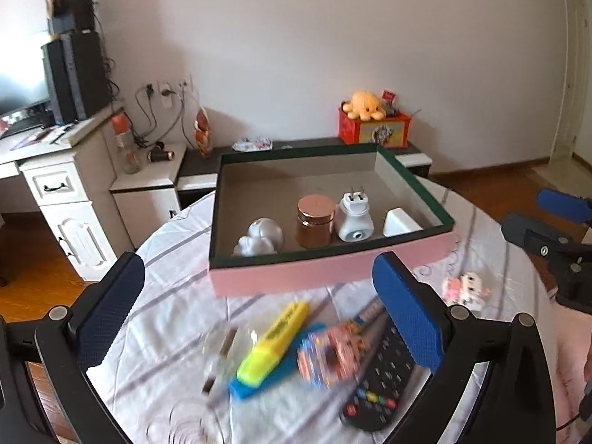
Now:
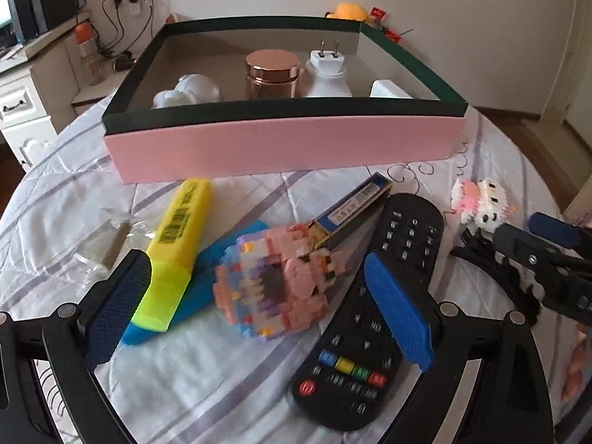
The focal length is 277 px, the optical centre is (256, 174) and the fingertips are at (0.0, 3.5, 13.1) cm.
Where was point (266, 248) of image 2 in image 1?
[328, 340]
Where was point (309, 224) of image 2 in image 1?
[348, 322]
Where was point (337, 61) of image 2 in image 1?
[362, 203]
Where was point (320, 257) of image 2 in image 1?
[356, 340]
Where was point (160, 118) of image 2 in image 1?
[247, 260]
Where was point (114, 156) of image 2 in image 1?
[213, 283]
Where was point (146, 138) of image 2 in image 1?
[237, 273]
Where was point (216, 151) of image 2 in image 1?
[284, 278]
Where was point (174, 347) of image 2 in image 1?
[271, 397]
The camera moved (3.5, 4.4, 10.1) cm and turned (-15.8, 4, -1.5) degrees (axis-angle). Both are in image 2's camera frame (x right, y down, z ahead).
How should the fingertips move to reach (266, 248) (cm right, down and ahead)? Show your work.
Same point in image 1: (328, 340)
Lens distortion: too large to triangulate
Depth ~ 11.5 cm
Right of the camera = (x - centre x) * depth / focal length = (266 - 256) * 11.5 / 277 = 0.4 cm
Down from the camera = (y - centre y) * depth / focal length = (248 - 174) * 11.5 / 277 = 3.1 cm
Offset = (right, down, depth) - fingertips = (0.4, 3.1, 11.5) - (0.0, 3.5, 13.1) = (0.4, -0.4, -1.6) cm
Is that point where the fingertips would close? yes
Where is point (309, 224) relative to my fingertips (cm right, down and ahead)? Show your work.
Same point in image 1: (348, 322)
Lens distortion: too large to triangulate
Depth ~ 14.7 cm
Right of the camera = (x - centre x) * depth / focal length = (309 - 256) * 14.7 / 277 = 2.8 cm
Down from the camera = (y - centre y) * depth / focal length = (224 - 174) * 14.7 / 277 = 2.7 cm
Offset = (right, down, depth) - fingertips = (2.8, 2.7, 14.7) - (0.0, 3.5, 13.1) = (2.8, -0.8, 1.6) cm
Is that point where the fingertips would close? no
